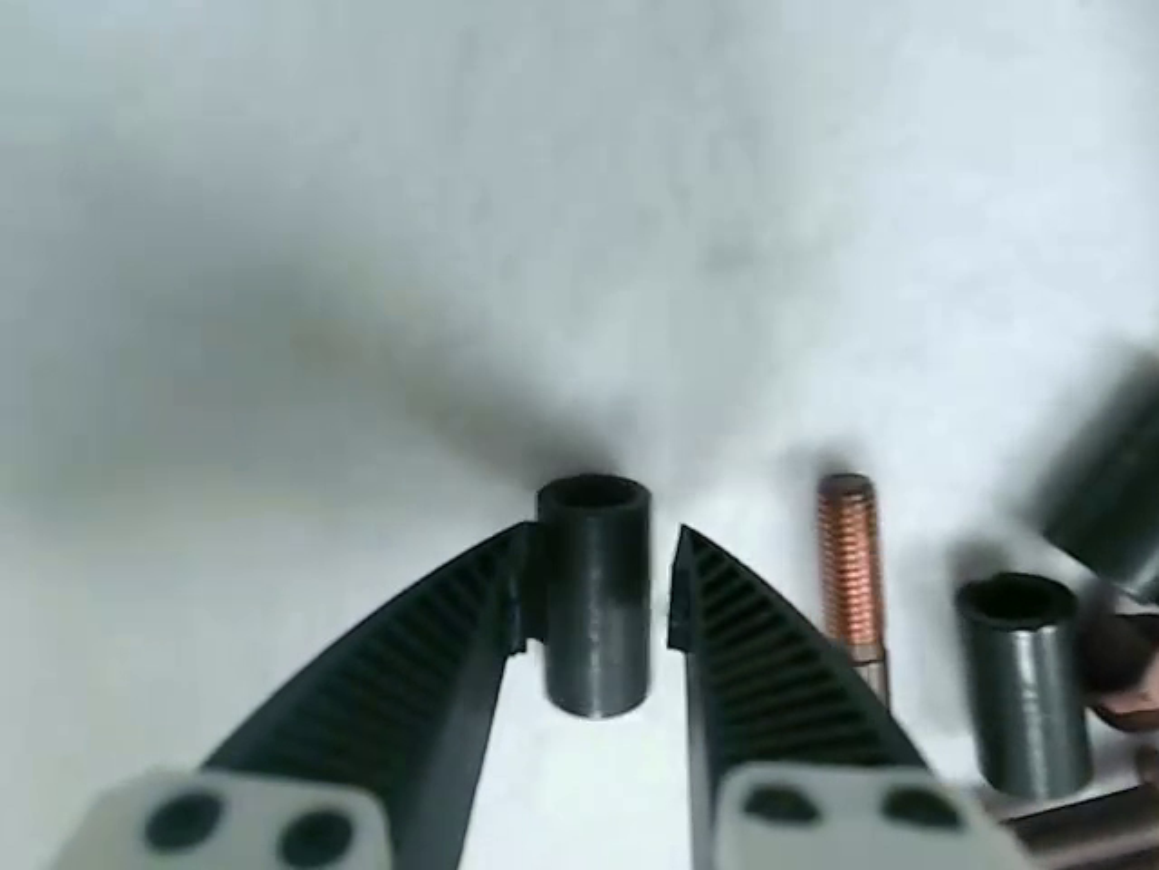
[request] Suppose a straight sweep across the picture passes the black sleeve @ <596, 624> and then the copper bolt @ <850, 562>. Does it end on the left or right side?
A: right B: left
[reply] A
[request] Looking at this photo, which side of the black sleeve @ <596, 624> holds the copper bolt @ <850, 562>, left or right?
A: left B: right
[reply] B
